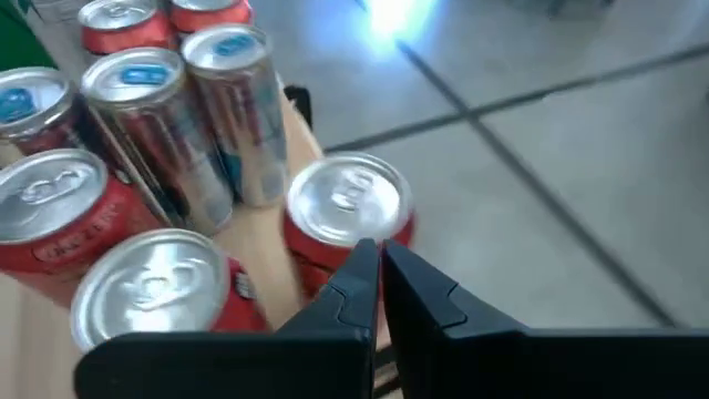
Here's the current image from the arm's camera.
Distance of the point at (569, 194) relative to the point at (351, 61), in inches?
56.2in
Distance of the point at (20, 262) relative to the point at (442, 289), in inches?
7.0in
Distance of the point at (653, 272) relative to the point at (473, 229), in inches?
27.4in
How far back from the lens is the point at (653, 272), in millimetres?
1378mm
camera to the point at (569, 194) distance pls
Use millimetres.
1612mm
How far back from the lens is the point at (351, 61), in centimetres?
223.4cm
